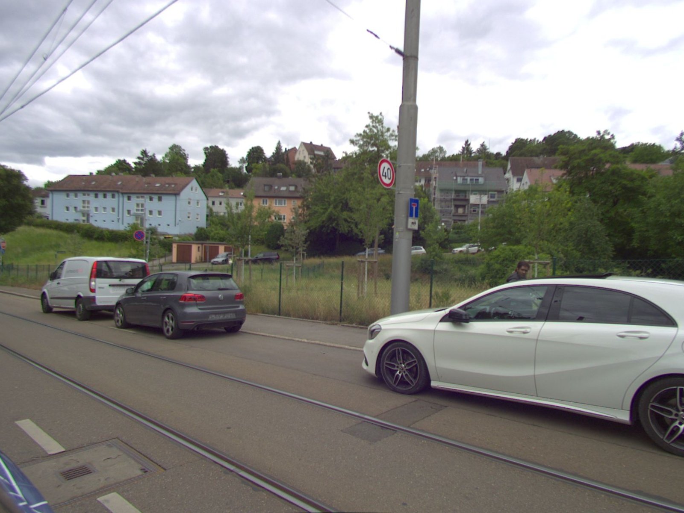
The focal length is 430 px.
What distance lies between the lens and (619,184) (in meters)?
40.5

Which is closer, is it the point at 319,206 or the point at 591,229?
the point at 591,229

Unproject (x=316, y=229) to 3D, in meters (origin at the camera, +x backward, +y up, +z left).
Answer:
(-55.37, 3.42, 3.31)

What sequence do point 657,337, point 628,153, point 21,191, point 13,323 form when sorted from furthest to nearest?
point 21,191
point 628,153
point 13,323
point 657,337

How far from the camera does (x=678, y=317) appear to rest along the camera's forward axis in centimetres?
359

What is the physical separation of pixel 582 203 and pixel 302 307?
34.3 m

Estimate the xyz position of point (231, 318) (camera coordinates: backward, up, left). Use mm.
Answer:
(-9412, -1323, 2452)

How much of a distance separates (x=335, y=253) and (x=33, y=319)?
47.3 m

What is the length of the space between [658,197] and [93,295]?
4261 cm

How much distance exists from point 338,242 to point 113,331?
4886cm

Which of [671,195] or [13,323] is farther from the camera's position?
[671,195]

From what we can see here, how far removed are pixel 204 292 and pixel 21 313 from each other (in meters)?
10.0

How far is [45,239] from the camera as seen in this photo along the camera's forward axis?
2865 inches

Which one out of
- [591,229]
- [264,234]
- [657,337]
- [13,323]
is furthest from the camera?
[591,229]

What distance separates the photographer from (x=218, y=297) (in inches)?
369

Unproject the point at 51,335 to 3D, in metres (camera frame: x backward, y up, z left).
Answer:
(-9.72, -1.76, 6.61)

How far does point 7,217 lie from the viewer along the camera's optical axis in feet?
214

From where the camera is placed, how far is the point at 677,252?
3960cm

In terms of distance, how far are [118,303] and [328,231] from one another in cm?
4885

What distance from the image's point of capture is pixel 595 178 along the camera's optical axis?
141 ft

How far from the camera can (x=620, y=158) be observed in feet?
139

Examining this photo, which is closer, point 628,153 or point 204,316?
point 204,316

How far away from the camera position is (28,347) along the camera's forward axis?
8206 millimetres
